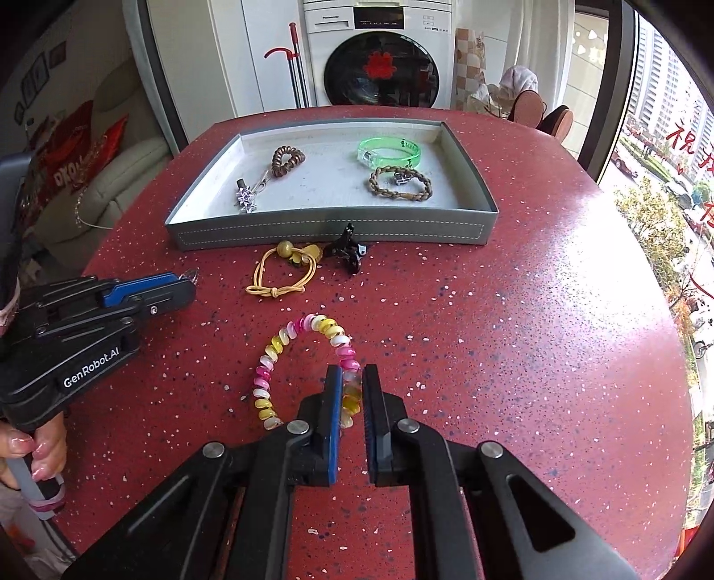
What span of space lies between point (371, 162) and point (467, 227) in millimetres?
137

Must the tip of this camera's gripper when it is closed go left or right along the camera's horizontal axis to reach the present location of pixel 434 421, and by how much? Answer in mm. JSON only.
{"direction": "right", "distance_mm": 47}

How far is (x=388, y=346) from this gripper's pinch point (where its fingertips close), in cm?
4.7

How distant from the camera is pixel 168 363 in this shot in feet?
0.556

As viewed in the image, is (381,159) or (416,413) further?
(381,159)

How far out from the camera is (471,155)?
0.304 meters

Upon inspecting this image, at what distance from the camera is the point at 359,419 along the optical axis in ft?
0.475

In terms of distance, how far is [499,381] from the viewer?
149mm

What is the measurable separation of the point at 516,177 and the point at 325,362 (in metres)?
0.320

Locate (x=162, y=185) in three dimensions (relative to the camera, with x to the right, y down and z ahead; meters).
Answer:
(-0.305, -0.194, 0.339)

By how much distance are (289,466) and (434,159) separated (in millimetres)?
335

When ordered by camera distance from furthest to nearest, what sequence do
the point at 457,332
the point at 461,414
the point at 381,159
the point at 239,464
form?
the point at 381,159
the point at 457,332
the point at 461,414
the point at 239,464

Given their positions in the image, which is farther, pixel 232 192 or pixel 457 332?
pixel 232 192

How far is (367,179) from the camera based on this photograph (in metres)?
0.263

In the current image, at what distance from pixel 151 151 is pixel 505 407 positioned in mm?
1313

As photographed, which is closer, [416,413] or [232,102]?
[416,413]

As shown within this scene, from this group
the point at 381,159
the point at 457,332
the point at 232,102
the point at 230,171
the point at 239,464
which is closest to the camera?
the point at 239,464

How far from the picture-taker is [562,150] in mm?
339

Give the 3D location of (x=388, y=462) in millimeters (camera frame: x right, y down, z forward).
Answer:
(10, 42, 63)

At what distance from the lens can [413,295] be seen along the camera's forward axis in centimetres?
18.8

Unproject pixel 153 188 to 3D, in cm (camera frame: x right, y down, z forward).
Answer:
(-32.6, -19.3, 33.9)

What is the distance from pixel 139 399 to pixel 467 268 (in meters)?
0.273

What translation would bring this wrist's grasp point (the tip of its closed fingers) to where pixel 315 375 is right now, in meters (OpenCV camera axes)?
(-0.022, 0.006, 0.032)

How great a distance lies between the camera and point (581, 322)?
0.535 feet

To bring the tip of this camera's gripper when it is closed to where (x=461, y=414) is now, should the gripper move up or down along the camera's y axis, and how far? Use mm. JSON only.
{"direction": "down", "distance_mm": 27}

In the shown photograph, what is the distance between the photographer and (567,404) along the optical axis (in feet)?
0.434

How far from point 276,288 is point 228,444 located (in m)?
0.115
